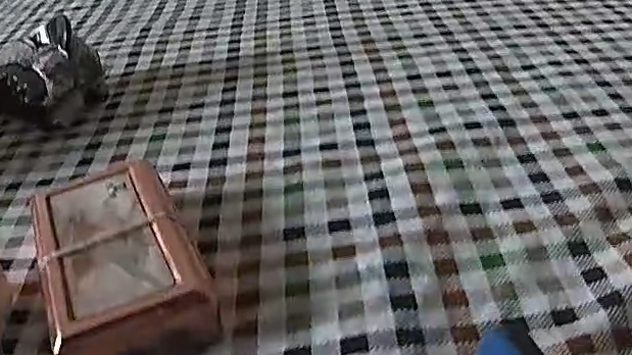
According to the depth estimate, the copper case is 155 millimeters from the camera.
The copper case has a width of 40 millimeters.
